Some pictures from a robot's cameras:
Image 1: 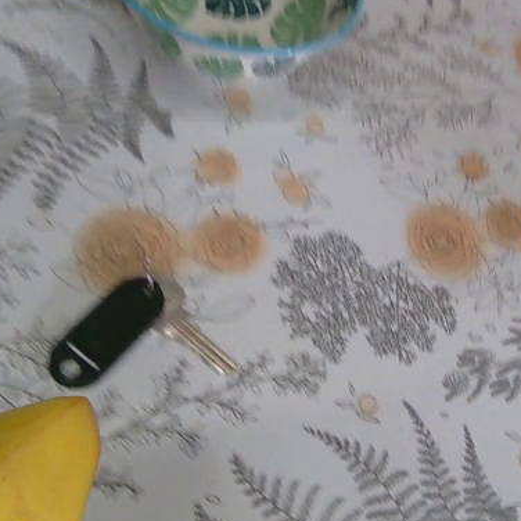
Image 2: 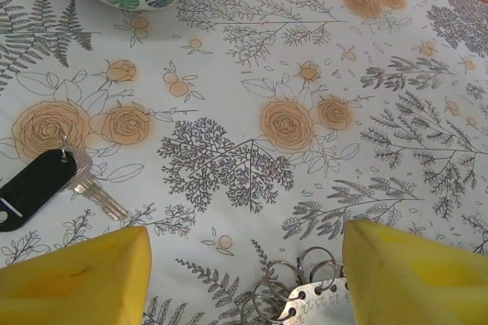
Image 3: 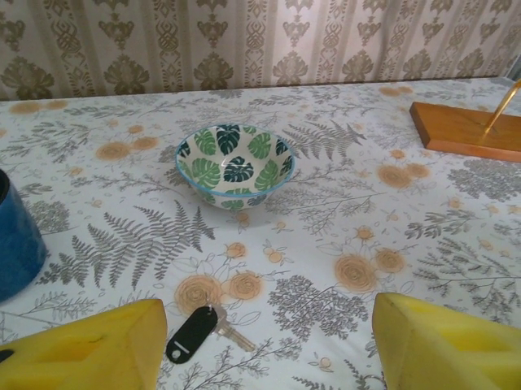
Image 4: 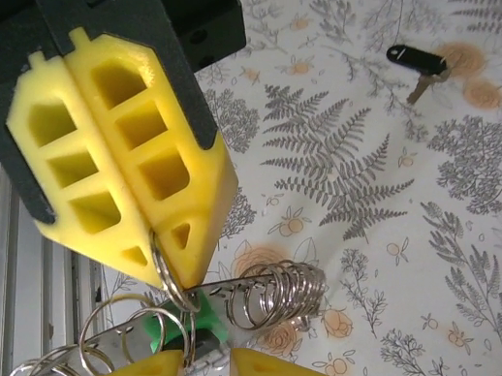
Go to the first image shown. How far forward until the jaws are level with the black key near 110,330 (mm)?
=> 93 millimetres
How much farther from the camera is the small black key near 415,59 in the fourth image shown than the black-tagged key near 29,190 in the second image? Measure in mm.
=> 136 millimetres
